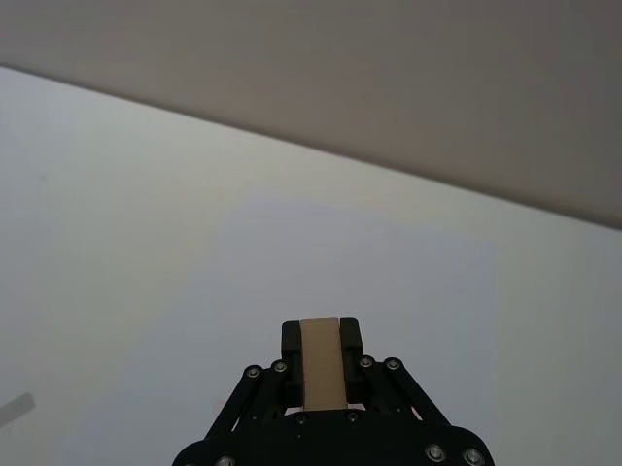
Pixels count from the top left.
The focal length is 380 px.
What's the depth to the point at <274, 281>? Answer in centimetres. Roughly is fine.
Answer: 28
Which of the two, the point at <386, 146> or the point at <456, 372>, is further from the camera?
Answer: point at <386, 146>
From this vantage point, how far off is the point at <408, 65>? Answer in centimetres. Roughly is fine.
Answer: 29
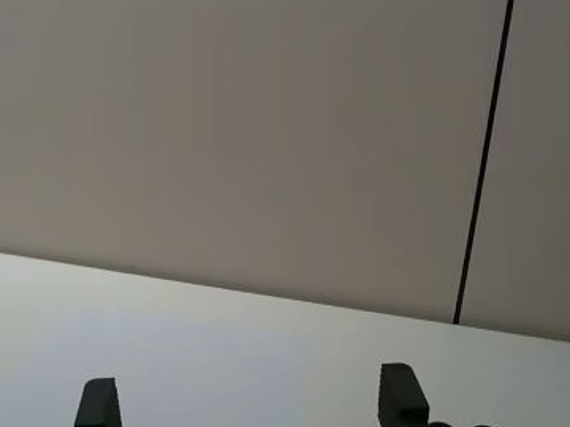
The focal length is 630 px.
What's the depth to the point at <87, 315>? Answer in centimetres. Roughly is fine.
Answer: 51
Which of the two, the point at <138, 400> or the point at <288, 133>, is further from the camera?
Answer: point at <288, 133>
From this vantage point, how far off is the point at <81, 2>? Answer in centimetres. Roughly is fine.
Answer: 52
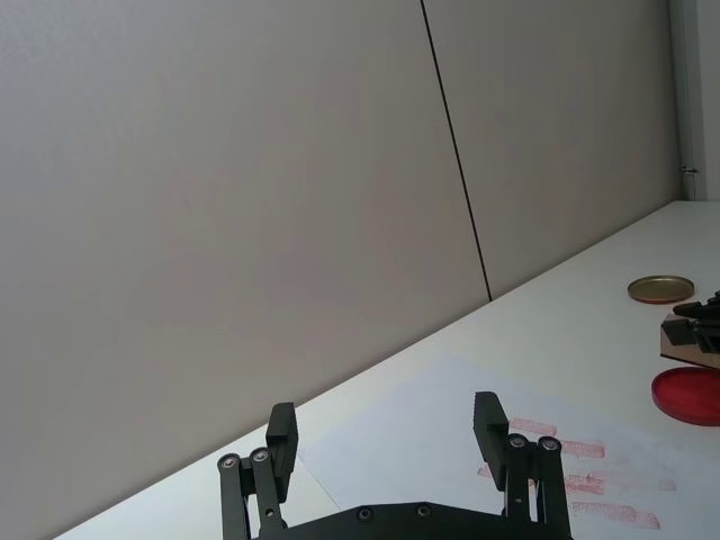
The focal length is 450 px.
What's the depth to the point at <294, 376>? Answer in centimetres. Roughly is fine.
Answer: 51
Which of the two, the point at <348, 483> or the point at <174, 465>, is further from the camera?
Answer: point at <174, 465>
From this vantage point, how far off is the point at <414, 216>? Answer in centimetres. Roughly is fine.
Answer: 55
